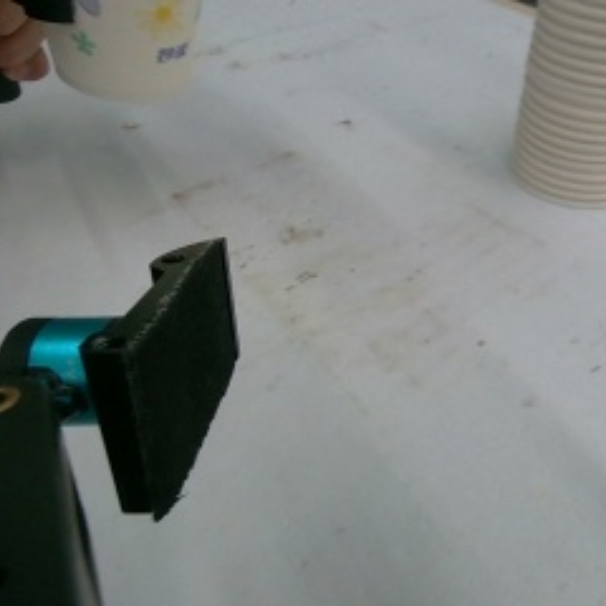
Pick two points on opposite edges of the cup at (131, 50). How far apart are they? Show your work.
Physical size ~ 5.2 cm
Edges: (51, 50), (193, 50)
Size in the image = 193 - 51 = 142 px
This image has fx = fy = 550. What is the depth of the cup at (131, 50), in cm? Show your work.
Distance from the camera = focal length * physical size / size in the image = 550 * 5.2 / 142 = 20.1 cm
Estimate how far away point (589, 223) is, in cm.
27.7
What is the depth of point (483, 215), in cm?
28.0
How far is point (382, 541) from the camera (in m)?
0.166
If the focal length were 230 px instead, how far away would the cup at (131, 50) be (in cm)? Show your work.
Distance from the camera = focal length * physical size / size in the image = 230 * 5.2 / 142 = 8.4 cm
